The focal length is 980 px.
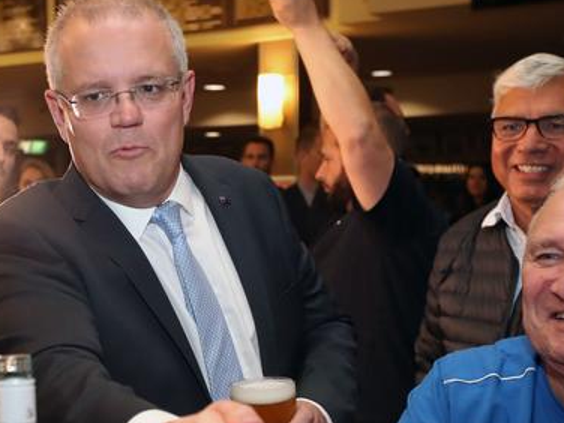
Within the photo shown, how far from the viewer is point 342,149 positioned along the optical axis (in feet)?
8.30

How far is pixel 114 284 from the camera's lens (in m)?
1.40

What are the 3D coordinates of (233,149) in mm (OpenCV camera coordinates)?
(-505, -644, 10117)

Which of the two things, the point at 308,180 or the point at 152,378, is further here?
the point at 308,180

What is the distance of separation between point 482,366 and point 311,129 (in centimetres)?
400

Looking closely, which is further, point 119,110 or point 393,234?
point 393,234

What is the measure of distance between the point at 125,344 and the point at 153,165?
0.85ft

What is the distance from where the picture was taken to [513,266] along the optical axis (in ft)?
7.82

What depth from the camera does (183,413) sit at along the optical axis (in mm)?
1410

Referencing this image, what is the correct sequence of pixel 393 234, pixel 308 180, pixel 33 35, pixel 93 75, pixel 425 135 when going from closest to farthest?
pixel 93 75
pixel 393 234
pixel 308 180
pixel 33 35
pixel 425 135

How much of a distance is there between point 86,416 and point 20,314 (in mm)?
242

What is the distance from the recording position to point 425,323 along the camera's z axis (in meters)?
2.58

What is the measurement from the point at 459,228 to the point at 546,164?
27 centimetres

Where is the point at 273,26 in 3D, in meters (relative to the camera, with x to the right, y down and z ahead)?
(-0.06, -1.26, 6.71)

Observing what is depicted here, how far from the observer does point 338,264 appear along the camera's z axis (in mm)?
2791

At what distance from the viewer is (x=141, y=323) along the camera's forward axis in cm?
140

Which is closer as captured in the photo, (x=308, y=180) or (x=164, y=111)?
(x=164, y=111)

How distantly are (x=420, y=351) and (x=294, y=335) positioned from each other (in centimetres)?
99

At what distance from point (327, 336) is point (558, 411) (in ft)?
1.29

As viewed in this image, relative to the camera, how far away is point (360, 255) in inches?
108

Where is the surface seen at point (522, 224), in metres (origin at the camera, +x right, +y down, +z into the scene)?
(0.59, 0.03, 2.46)

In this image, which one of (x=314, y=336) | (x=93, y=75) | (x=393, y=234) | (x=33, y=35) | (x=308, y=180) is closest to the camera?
(x=93, y=75)

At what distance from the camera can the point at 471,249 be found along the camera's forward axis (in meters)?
2.50
